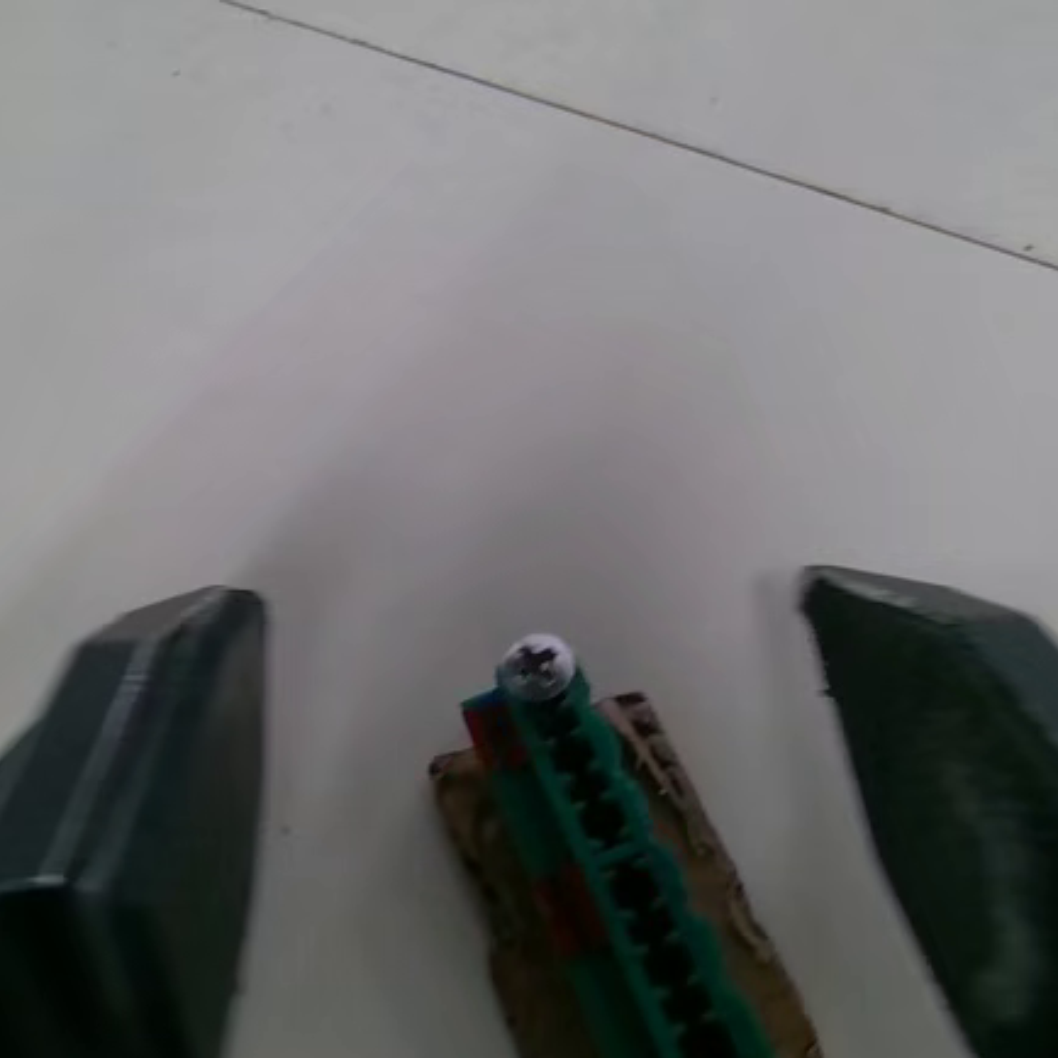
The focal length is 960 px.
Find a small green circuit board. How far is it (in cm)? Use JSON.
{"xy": [676, 1034], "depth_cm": 7.9}
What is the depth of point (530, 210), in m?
0.15
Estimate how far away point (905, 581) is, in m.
0.09
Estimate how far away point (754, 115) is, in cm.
16.2
